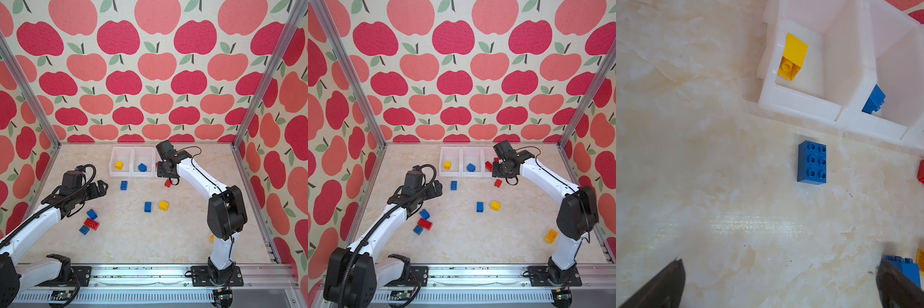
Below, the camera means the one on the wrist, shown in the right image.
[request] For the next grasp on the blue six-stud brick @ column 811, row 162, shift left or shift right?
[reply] Easy: right.
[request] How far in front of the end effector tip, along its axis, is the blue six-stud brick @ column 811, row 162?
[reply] It's 15.5 centimeters.
